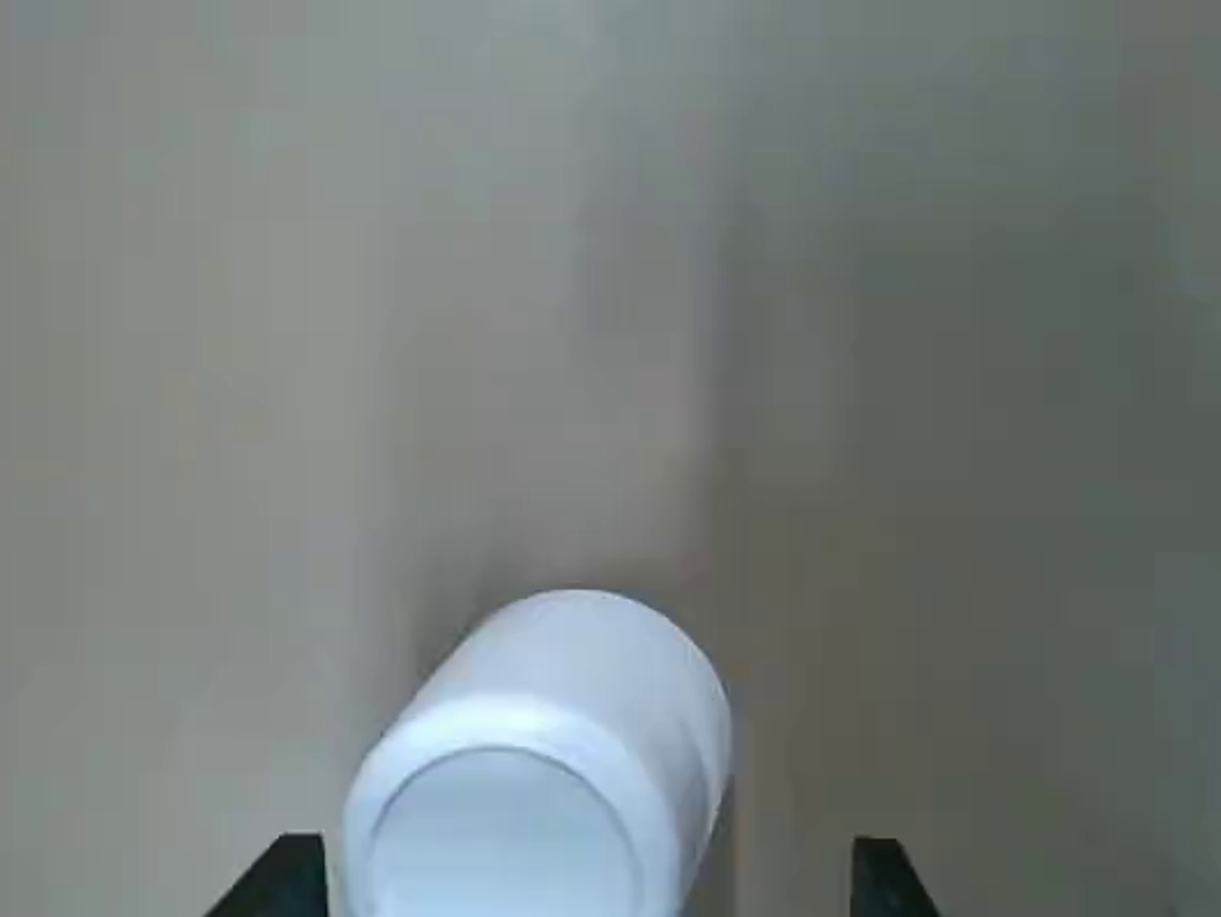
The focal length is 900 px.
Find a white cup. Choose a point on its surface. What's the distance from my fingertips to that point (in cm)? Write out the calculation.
Where the fingertips would meet: pixel (594, 856), depth ≈ 15.6 cm
White cup: pixel (533, 812), depth ≈ 13.5 cm
Ahead = object depth - fingertip depth = 13.5 - 15.6 = -2.1 cm
Right of the fingertips ≈ -0.8 cm
Down from the fingertips ≈ -1.3 cm
Total distance = sqrt(ahead^2 + right^2 + down^2) = sqrt((-2.1)^2 + (-0.8)^2 + (-1.3)^2) = 2.6 cm
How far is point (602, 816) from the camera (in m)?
0.14
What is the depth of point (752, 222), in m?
0.21
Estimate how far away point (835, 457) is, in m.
0.21
